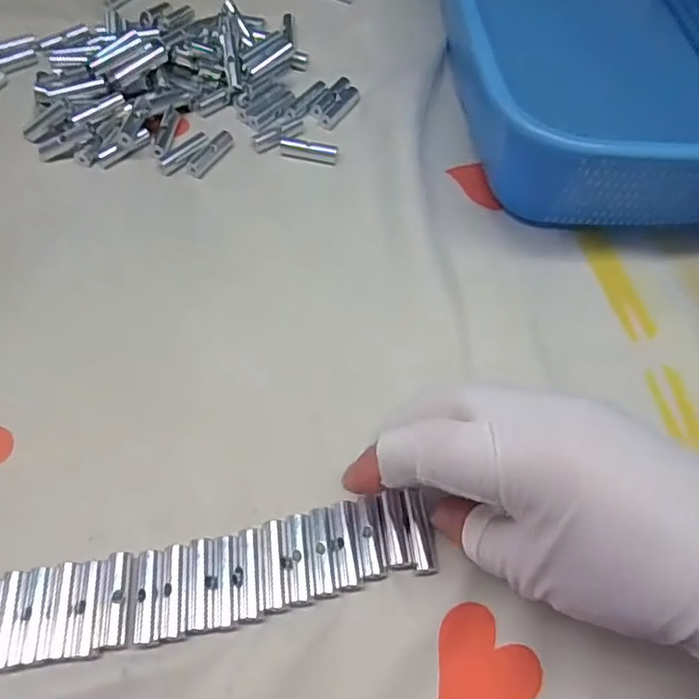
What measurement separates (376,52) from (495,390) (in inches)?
11.76

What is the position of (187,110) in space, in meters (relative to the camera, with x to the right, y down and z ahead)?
(-0.103, -0.151, 0.380)

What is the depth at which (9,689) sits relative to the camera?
210 mm

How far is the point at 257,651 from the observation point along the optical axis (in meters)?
0.222

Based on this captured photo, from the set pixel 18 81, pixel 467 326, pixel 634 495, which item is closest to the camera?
pixel 634 495

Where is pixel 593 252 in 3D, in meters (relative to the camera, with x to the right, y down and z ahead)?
(0.137, -0.054, 0.341)

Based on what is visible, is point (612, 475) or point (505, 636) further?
point (505, 636)

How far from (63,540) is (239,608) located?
7.9 cm

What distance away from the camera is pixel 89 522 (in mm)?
244

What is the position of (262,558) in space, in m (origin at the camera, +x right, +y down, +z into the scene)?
(-0.035, 0.085, 0.237)

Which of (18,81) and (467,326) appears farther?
(18,81)

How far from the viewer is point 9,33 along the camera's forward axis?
39.7 cm

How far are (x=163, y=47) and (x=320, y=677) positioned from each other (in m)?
0.363

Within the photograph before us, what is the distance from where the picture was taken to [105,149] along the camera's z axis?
13.92 inches

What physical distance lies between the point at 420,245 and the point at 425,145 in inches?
3.24

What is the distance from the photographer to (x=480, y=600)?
0.783 feet

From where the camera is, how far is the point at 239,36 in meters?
0.401

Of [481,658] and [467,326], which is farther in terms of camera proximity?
[467,326]

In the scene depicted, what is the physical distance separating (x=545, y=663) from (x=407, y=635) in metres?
0.054

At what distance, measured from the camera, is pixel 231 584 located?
0.231m

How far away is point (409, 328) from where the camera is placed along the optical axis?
0.302 meters

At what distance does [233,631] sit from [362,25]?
16.01 inches

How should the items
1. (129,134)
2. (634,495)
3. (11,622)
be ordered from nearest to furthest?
(634,495) < (11,622) < (129,134)
